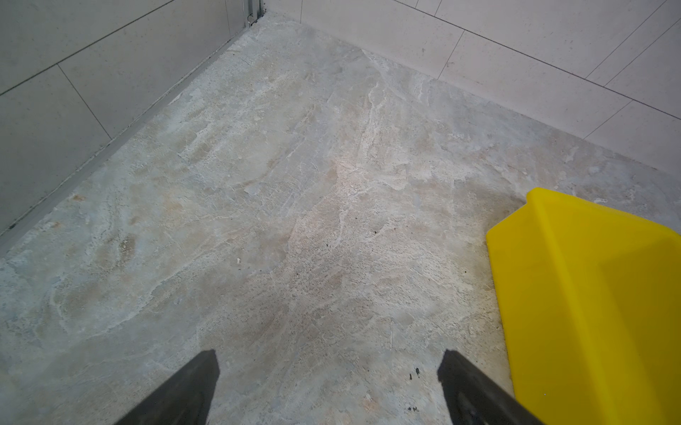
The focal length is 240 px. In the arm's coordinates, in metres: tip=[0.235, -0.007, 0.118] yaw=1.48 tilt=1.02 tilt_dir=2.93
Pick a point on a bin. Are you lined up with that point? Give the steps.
Bin: pixel (590, 287)
Spot straight below the gripper: (302, 366)
Offset right in the picture ≈ 0.329 m
Offset up in the picture ≈ 0.073 m
Picture right, in the arm's axes = (cos(yaw), sin(yaw)) = (cos(1.48), sin(1.48)) = (0.091, 0.996)
Picture up, in the arm's axes = (-sin(yaw), cos(yaw)) = (-0.996, 0.091)
Move = offset right · picture right + offset up · picture up = 0.329 · (0.091, 0.996) + 0.073 · (-0.996, 0.091) = (-0.043, 0.334) m
New position = tip + move = (0.235, -0.007) + (-0.043, 0.334) = (0.192, 0.327) m
Distance to move = √((-0.043)² + 0.334²) = 0.337 m
Lined up (within 0.02 m)? 0.337 ≥ 0.02, so no
